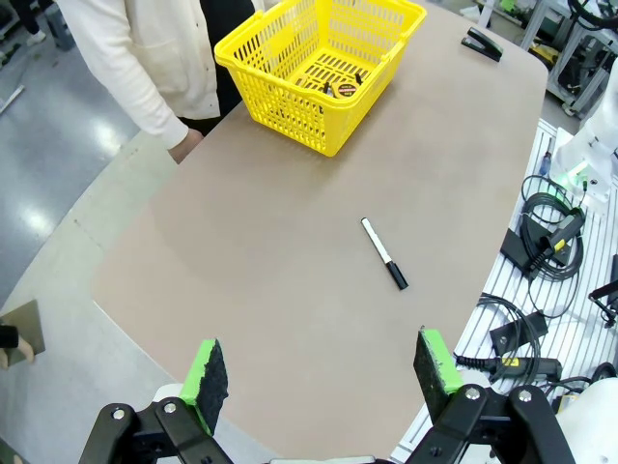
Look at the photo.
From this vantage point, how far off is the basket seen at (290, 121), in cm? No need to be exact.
58

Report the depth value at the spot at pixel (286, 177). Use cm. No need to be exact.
63

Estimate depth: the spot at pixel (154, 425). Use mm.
96

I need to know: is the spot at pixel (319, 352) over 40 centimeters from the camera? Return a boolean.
True

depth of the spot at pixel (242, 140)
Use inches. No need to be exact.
26

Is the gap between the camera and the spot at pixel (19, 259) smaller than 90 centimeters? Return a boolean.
False

